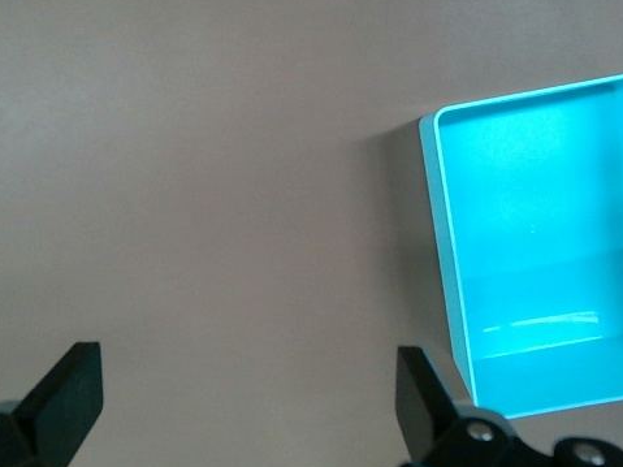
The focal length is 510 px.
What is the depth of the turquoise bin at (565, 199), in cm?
54.0
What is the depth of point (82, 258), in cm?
59.4
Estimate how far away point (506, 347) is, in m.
0.60
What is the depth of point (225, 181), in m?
0.58
